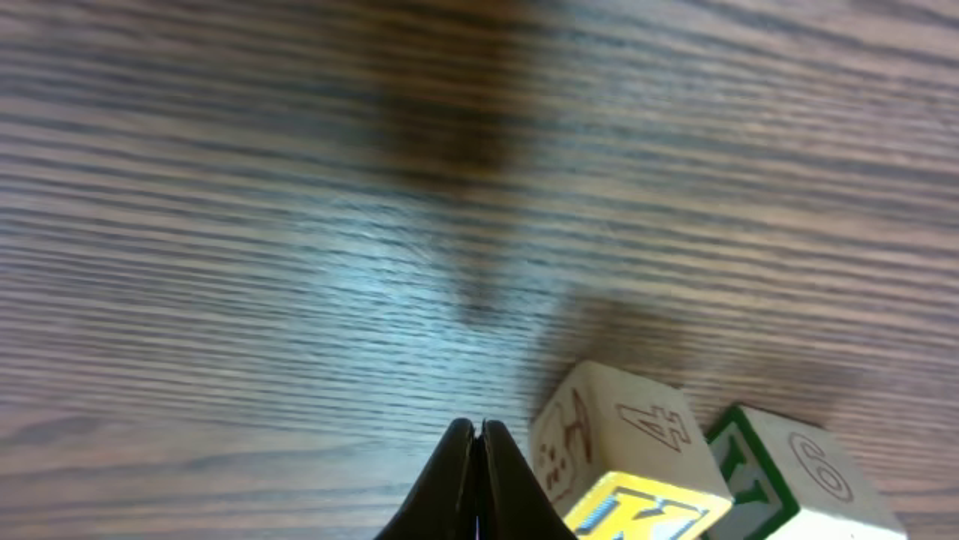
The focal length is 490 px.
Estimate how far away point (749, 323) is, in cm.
11.1
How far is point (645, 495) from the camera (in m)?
0.096
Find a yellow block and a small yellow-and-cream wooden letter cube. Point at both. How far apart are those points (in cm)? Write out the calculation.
Yellow block: pixel (631, 509), depth ≈ 9.8 cm
Small yellow-and-cream wooden letter cube: pixel (624, 465), depth ≈ 9.4 cm
Offset in the image plane ≈ 1.1 cm
Depth offset = 9.8 - 9.4 = 0.4 cm
Distance = √(offset in the image plane² + depth offset²) = √(1.1² + 0.4²) = 1.2 cm
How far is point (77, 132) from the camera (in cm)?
8.6
